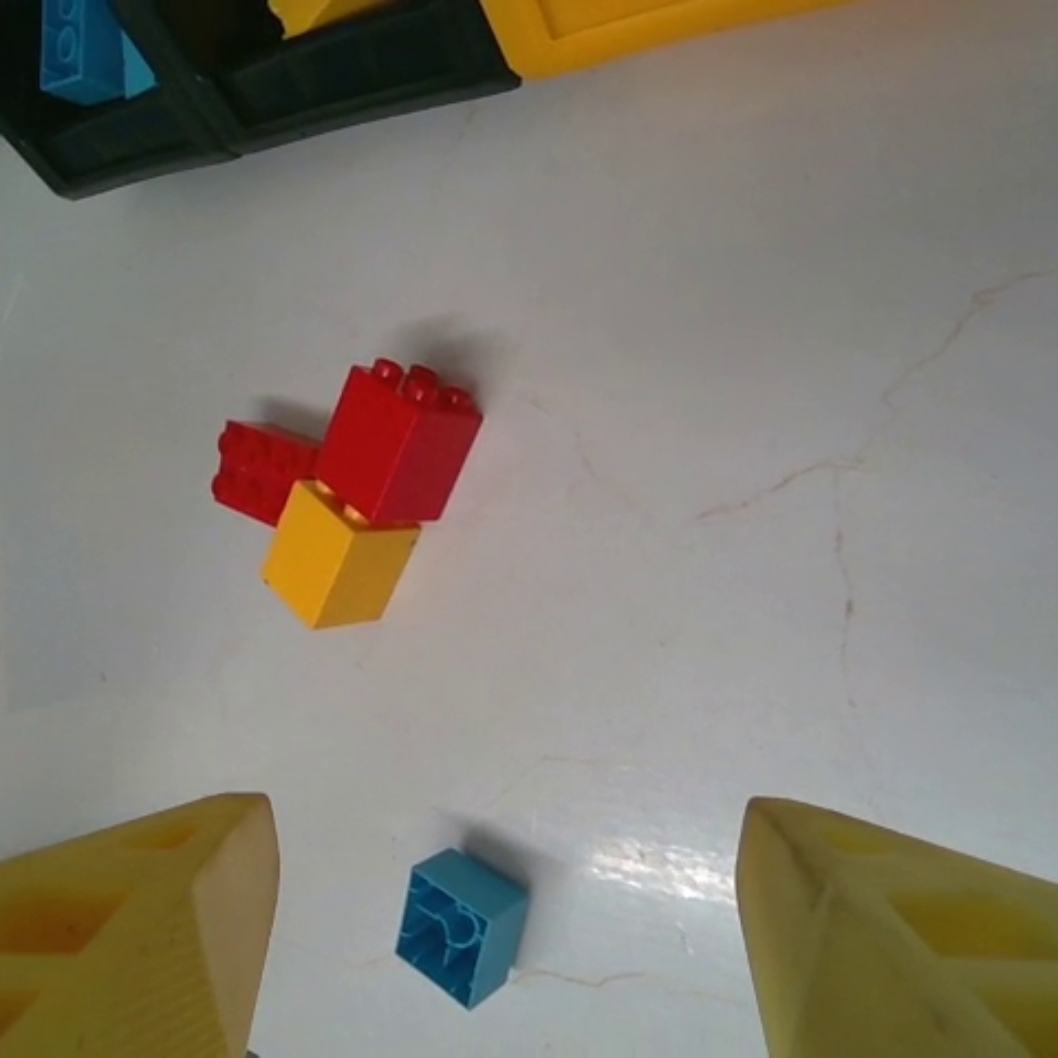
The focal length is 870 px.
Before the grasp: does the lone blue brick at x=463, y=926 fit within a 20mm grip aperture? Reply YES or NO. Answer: NO
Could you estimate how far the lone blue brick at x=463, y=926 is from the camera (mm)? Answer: About 271mm.
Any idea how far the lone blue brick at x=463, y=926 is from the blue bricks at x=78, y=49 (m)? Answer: Roughly 0.35m in a straight line.
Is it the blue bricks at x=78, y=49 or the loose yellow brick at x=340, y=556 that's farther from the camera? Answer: The blue bricks is further away.
